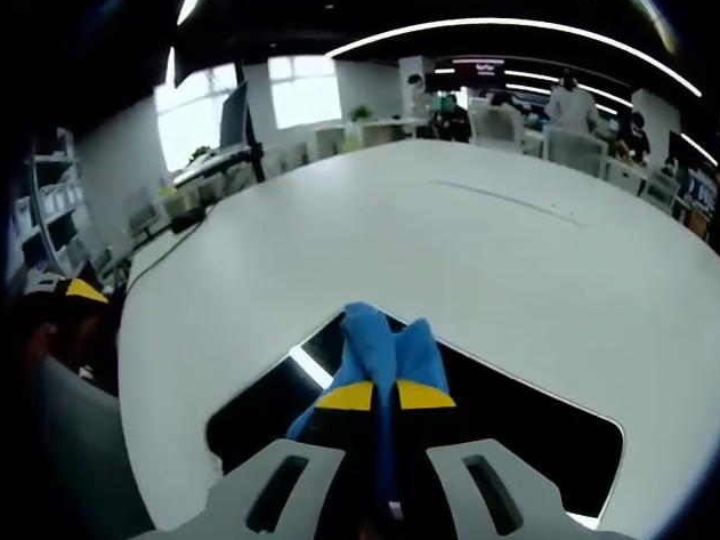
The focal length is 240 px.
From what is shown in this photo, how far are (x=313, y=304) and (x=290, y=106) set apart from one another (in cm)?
517.1

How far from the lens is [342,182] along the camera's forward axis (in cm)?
48.2

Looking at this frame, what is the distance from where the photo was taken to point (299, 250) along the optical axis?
274 millimetres

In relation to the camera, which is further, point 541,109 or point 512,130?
point 541,109

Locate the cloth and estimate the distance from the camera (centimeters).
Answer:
(388, 351), 11.7 centimeters

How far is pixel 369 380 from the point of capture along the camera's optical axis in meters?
0.110

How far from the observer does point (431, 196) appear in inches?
14.18

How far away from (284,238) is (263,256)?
4.3cm

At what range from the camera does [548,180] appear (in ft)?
1.399

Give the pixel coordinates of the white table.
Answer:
[451, 247]

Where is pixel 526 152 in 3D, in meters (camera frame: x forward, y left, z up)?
(1.505, -1.389, 1.011)

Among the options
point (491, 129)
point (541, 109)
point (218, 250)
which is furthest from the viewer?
point (541, 109)

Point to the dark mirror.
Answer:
(531, 429)

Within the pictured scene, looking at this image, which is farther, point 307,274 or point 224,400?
point 307,274

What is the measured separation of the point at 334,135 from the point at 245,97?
3867mm

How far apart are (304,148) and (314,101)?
1128mm

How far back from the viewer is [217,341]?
0.174 metres

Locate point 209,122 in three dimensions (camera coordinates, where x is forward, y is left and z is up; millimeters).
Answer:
(3026, 2660, 2572)

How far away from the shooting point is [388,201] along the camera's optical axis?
35.9 cm

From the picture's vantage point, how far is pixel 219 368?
0.152 metres
